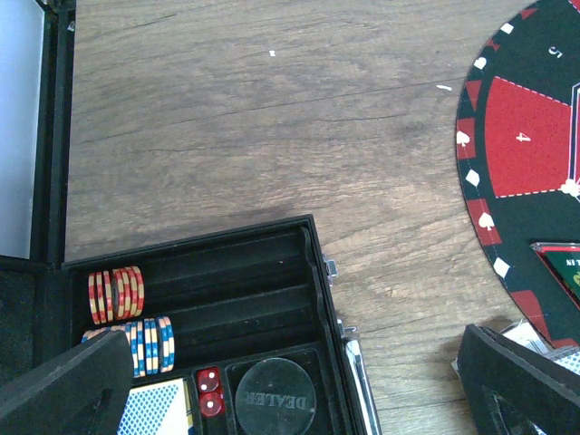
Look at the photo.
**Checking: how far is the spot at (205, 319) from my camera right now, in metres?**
Depth: 0.284 m.

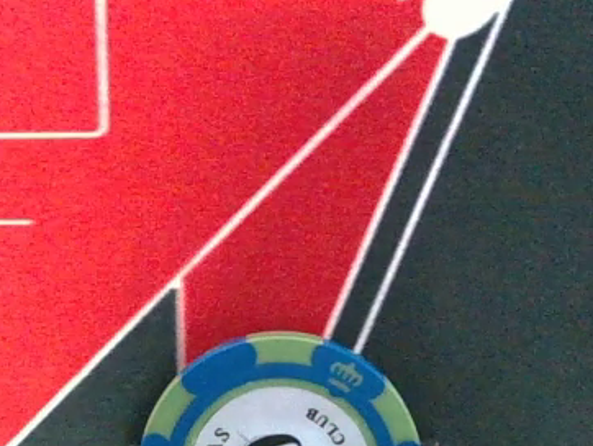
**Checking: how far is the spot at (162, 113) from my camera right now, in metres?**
Depth: 0.092 m.

